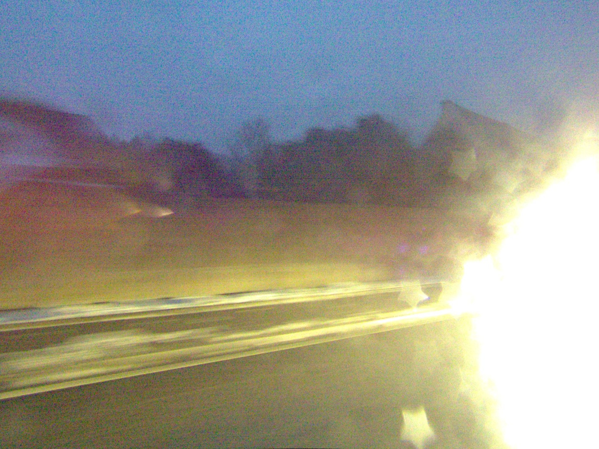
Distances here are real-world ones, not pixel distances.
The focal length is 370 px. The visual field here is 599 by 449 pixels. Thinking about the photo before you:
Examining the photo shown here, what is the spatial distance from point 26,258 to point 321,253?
5066 mm

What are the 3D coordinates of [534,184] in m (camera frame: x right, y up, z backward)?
(15.70, 2.58, -24.49)

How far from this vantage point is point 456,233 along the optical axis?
10.4 metres

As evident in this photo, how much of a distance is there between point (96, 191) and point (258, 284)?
3.16 meters

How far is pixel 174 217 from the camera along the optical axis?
20.9ft

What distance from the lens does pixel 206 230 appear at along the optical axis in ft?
21.8

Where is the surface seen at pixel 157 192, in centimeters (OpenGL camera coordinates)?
(-239, 51, -623)

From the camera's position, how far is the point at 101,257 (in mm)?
5837

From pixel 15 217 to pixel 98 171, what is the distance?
1409mm

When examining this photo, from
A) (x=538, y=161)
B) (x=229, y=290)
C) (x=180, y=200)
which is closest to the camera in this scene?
(x=180, y=200)

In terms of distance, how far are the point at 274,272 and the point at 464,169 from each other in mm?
12100

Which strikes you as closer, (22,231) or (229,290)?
(22,231)

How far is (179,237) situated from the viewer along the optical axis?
639cm

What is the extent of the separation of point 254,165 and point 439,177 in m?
9.84

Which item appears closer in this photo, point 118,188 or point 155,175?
point 118,188

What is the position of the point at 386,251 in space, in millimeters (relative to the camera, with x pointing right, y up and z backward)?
(2092, -627, -8830)

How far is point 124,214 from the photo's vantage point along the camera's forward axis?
5.97 meters

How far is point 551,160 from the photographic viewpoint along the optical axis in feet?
95.9

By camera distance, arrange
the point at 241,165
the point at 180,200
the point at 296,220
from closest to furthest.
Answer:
the point at 180,200 < the point at 296,220 < the point at 241,165

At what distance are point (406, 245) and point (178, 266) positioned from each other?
554 centimetres

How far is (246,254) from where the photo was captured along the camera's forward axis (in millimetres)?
7027

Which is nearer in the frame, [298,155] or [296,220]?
[296,220]

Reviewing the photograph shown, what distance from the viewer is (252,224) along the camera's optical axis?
7042 mm
